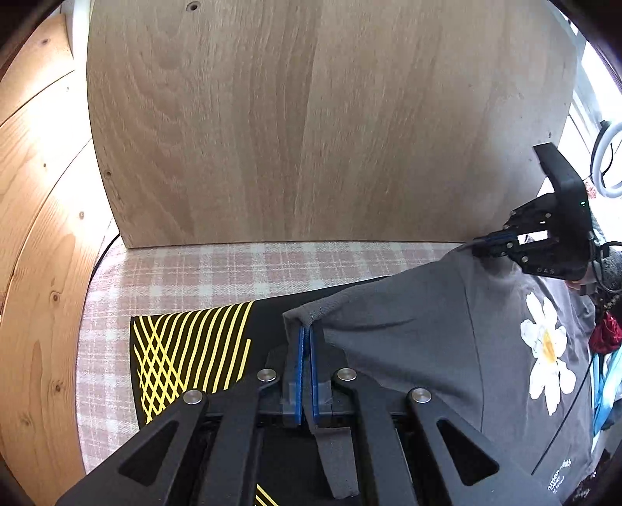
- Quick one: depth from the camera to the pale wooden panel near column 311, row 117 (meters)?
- 0.175 meters
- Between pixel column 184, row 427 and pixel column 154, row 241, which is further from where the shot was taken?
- pixel column 154, row 241
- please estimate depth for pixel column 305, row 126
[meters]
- 0.181 meters
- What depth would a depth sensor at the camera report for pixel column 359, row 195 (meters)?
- 0.237 meters
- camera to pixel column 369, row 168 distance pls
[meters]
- 0.216 meters
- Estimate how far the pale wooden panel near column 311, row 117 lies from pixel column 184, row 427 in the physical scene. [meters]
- 0.214 meters
